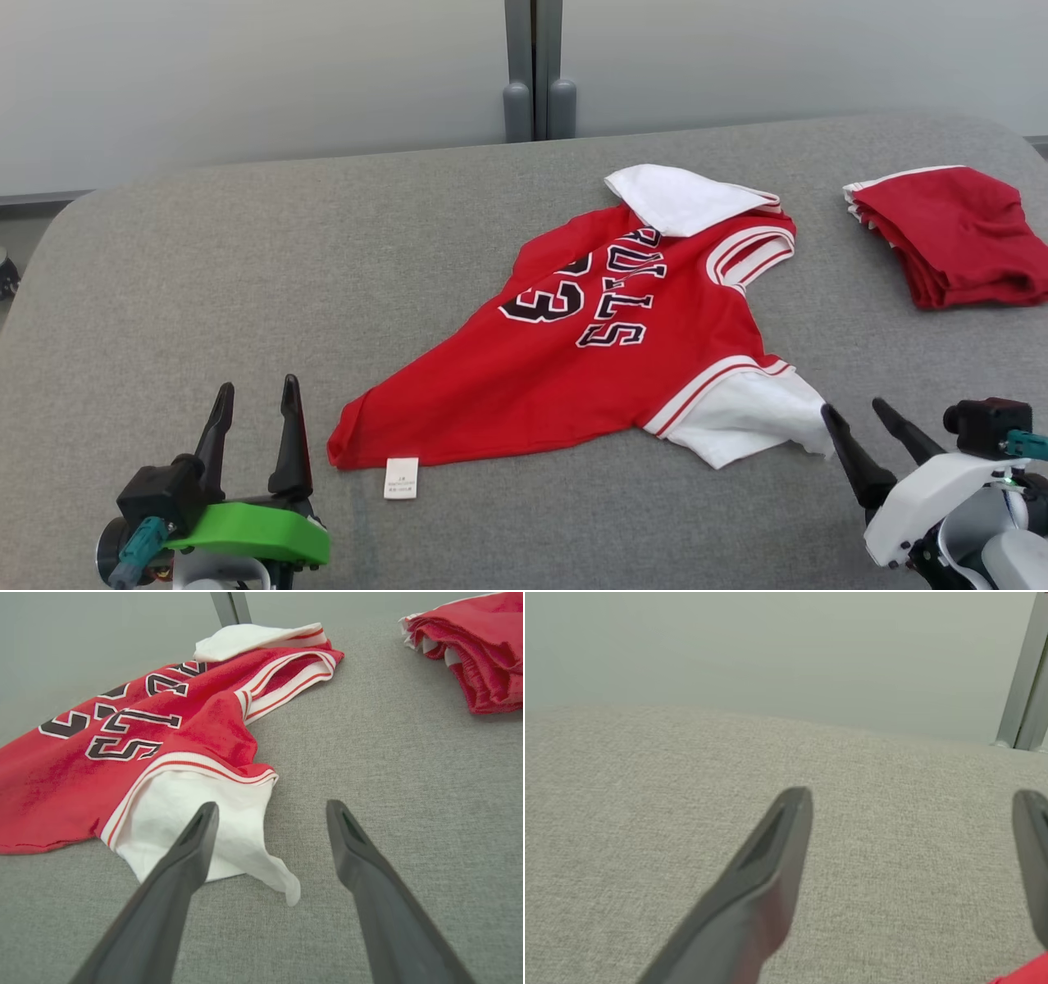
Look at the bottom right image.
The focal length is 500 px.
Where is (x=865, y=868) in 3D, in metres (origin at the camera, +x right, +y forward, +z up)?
(0.044, 0.278, -0.046)

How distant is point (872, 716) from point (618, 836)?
51.6 cm

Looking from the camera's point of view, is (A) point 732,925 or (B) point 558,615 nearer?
(A) point 732,925

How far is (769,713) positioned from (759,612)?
14.8cm

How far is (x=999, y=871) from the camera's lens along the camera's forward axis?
27.5 centimetres

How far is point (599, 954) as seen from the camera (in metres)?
0.238

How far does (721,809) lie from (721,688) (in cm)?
48.2

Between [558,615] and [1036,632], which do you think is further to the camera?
[558,615]

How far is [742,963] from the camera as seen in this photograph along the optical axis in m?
0.075

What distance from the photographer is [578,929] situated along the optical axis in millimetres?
250

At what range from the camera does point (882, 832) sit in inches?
11.99

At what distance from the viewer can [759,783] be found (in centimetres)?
35.3

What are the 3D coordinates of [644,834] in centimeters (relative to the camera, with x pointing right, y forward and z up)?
(-7.8, 30.6, -2.6)

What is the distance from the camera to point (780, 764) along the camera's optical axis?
37.7 cm

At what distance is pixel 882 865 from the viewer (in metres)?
0.280

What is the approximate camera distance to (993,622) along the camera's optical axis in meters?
0.643

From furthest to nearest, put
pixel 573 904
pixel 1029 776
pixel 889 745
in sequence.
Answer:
pixel 889 745
pixel 1029 776
pixel 573 904

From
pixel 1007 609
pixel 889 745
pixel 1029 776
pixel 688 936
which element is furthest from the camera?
pixel 1007 609

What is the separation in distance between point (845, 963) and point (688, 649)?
62.0 cm

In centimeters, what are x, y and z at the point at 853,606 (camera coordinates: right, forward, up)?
(9.1, 67.3, 25.1)

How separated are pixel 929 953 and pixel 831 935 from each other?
0.048 metres

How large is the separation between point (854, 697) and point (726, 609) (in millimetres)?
215

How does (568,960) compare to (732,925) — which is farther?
(568,960)
